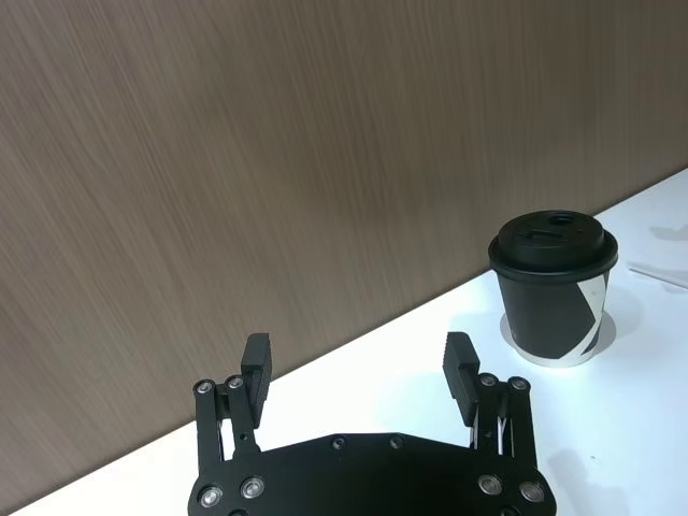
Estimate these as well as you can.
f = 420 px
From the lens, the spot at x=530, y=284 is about 11.7 in away.
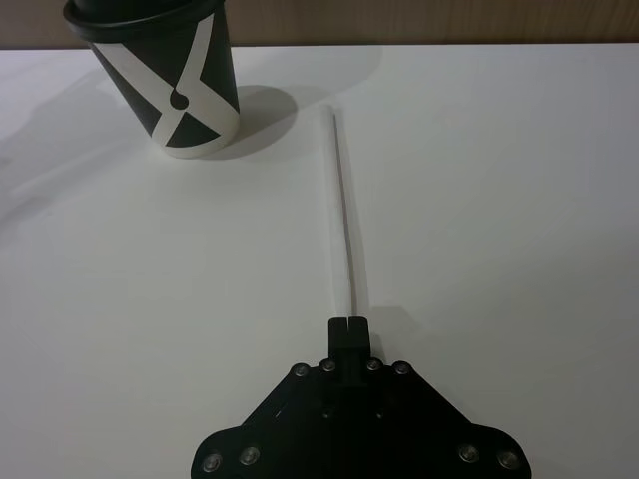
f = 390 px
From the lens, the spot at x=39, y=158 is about 11.5 in away.
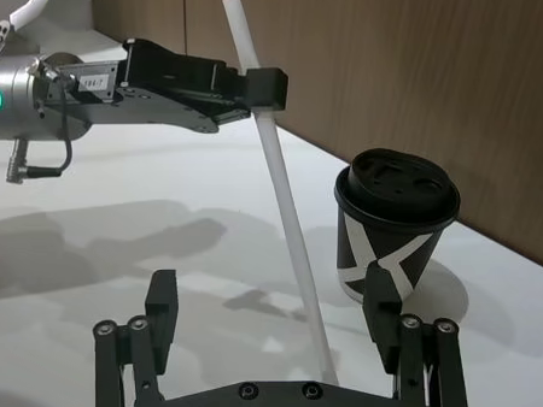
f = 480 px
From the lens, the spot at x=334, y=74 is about 21.7 in away.
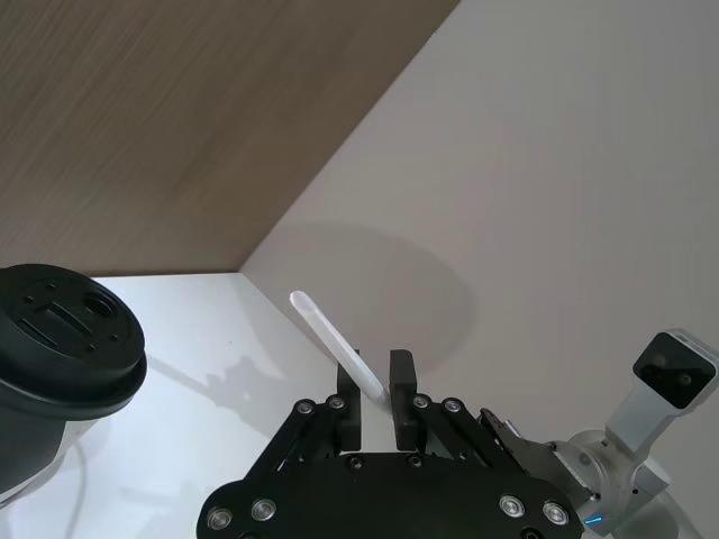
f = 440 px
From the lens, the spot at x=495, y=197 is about 26.0 in away.
